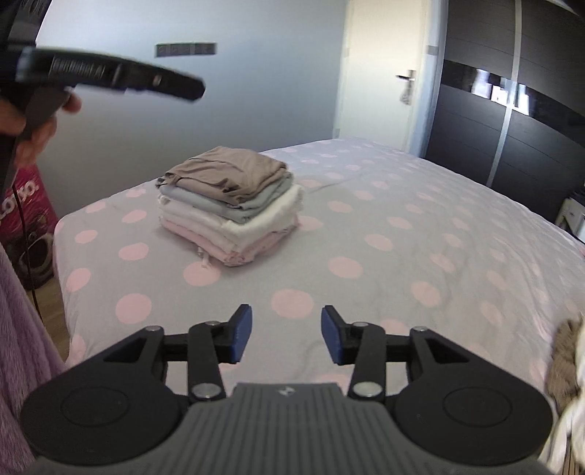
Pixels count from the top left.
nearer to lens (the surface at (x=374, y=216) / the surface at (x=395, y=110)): the surface at (x=374, y=216)
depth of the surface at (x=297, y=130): 8 ft
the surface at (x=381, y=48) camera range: 7 ft
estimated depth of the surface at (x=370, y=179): 3 ft
